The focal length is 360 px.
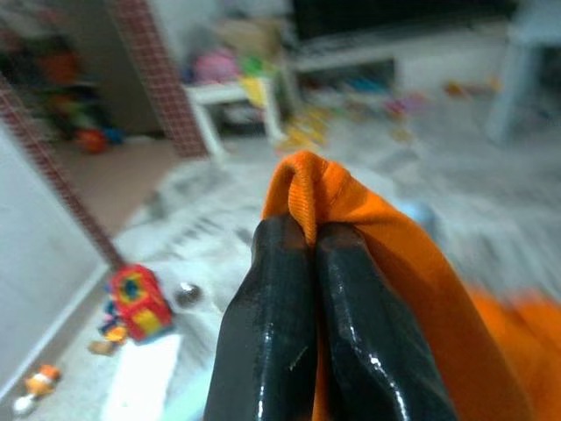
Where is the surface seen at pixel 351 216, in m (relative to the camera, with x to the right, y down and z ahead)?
(0.017, 0.001, 0.087)

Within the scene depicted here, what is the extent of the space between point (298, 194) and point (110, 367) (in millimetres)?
1161

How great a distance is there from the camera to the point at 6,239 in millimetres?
969

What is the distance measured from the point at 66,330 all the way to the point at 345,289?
1.300 m

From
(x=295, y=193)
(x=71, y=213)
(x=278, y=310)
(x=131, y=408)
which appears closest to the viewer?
(x=278, y=310)

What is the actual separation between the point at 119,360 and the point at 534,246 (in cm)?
124.9

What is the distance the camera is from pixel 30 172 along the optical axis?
3.411 feet

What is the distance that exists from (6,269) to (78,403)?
413mm

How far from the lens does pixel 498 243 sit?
1.058 meters

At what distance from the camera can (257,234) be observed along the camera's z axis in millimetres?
84

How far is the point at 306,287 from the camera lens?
65 mm

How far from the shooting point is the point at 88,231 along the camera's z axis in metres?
1.181

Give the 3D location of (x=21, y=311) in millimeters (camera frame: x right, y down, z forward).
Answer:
(-736, 285, 998)

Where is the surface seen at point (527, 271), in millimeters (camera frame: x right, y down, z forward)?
(665, 166, 965)

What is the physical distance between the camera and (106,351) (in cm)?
106.3

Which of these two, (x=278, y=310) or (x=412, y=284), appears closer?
(x=278, y=310)

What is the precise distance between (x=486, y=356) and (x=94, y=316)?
1.338 meters

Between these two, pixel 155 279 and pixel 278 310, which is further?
pixel 155 279

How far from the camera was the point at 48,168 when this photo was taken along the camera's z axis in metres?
1.079

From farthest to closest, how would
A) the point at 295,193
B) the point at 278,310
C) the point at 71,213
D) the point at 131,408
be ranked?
the point at 71,213
the point at 131,408
the point at 295,193
the point at 278,310

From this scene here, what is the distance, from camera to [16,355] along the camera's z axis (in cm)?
98.3

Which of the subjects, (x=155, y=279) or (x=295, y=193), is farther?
(x=155, y=279)

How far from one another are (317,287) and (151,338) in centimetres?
112.8
